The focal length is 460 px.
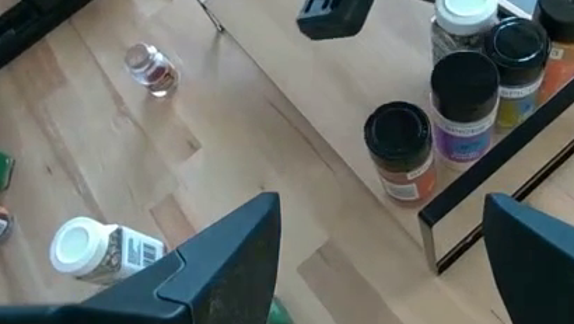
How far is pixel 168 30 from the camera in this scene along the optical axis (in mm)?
621

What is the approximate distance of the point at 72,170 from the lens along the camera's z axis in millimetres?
575

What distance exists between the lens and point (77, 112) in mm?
612

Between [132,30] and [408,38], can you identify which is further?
[132,30]

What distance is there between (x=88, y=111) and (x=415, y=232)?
17.43 inches

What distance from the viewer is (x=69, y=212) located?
1.807 ft

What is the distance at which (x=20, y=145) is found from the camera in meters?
0.621

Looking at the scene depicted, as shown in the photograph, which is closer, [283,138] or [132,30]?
[283,138]

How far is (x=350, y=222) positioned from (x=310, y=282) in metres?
0.067

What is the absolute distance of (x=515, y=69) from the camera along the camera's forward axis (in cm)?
28.5

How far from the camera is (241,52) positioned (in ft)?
1.849

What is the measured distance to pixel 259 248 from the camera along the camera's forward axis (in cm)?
8.8

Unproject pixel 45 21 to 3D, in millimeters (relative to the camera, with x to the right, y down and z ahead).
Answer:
(-347, -204, 688)

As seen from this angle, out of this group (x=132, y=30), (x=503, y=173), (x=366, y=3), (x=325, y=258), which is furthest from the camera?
(x=132, y=30)

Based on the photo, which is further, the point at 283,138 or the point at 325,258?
the point at 283,138

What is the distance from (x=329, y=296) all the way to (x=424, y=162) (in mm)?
172

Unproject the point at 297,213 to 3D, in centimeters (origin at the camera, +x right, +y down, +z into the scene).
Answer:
(1.2, 5.1, 45.6)

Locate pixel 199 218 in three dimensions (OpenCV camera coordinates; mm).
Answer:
(-89, 57, 491)

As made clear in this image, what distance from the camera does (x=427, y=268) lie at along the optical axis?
0.395 m

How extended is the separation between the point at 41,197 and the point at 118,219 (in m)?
0.118

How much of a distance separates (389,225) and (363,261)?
0.136 feet

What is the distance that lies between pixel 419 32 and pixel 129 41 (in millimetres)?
399

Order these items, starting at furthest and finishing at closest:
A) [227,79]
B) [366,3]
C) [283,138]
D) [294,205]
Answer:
[227,79], [283,138], [294,205], [366,3]
